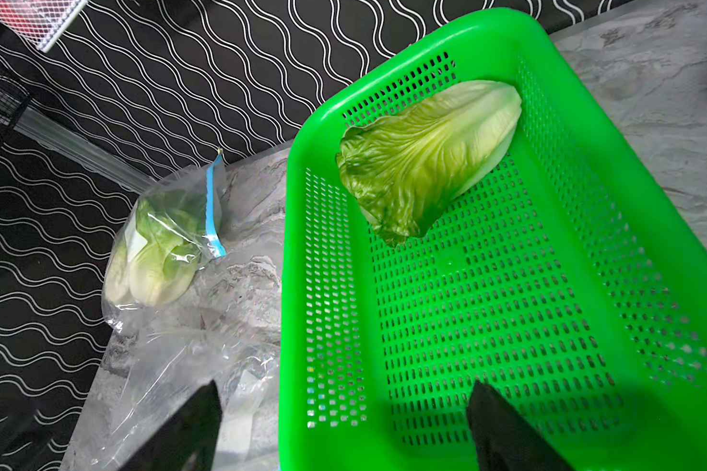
The approach depth from the fingertips to the cabbage at (410, 160) is about twenty centimetres.
Along where the gripper points, the separation between its tips and the green basket at (560, 292) is fourteen centimetres.
With the gripper as reference, the green basket at (560, 292) sits to the right.
From the wrist cam's viewpoint, getting the tool on the cabbage at (410, 160) means going up.
The horizontal offset in the image from the tool tip to the cabbage at (410, 160) is five centimetres right.
